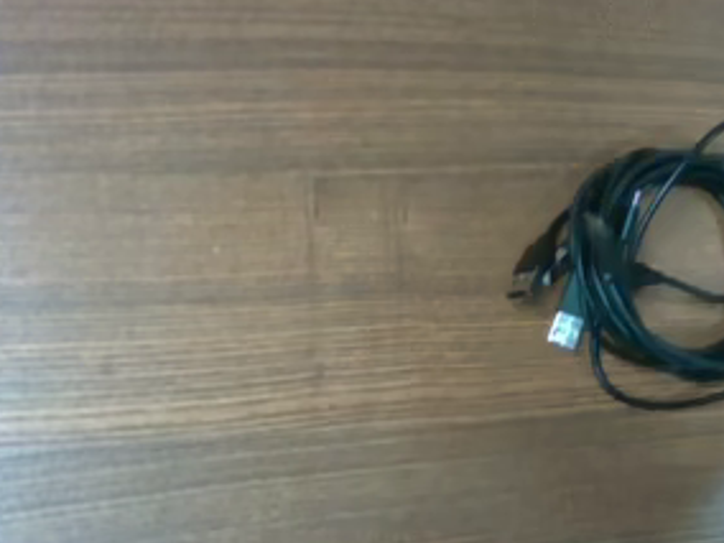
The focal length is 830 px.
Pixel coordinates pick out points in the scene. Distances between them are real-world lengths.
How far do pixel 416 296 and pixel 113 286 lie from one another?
0.374 feet

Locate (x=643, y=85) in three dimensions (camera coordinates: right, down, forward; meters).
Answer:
(0.132, -0.088, 0.380)

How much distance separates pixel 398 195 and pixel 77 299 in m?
0.128

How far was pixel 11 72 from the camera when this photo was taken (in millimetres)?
337

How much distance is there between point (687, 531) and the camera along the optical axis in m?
0.330

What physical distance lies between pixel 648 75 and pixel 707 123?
0.120ft

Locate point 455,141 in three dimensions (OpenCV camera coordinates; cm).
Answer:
(4.1, -5.5, 35.8)

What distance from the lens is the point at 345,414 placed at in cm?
32.2

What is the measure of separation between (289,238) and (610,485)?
0.545 ft

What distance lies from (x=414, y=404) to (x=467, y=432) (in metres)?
0.025

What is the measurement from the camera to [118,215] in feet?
1.080

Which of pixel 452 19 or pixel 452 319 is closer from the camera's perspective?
pixel 452 319

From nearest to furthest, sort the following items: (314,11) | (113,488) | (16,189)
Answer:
1. (113,488)
2. (16,189)
3. (314,11)

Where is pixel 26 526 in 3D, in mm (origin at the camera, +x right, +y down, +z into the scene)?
(-113, 88, 297)

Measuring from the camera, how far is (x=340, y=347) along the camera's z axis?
32.9cm

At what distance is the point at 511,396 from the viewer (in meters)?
0.334

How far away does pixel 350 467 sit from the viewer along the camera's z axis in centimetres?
31.7

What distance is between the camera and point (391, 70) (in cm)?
36.2

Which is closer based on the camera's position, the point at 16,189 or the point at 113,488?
the point at 113,488

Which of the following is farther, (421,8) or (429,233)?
(421,8)

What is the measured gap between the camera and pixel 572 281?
1.110ft

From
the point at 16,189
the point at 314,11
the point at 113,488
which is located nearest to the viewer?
the point at 113,488

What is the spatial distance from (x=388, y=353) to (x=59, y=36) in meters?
0.174
